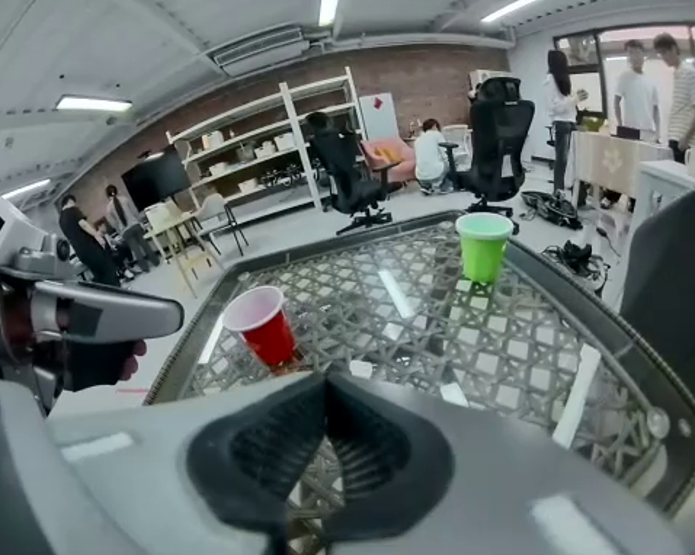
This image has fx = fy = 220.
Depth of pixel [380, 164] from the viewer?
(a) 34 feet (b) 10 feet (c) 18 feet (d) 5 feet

b

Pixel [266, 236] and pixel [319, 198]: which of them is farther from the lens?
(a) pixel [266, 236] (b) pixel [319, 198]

b

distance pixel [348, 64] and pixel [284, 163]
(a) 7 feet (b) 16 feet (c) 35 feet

a

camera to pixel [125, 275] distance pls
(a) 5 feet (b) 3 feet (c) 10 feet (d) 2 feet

c

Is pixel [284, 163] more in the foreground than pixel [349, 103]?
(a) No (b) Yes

a

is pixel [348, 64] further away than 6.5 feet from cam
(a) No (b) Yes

b

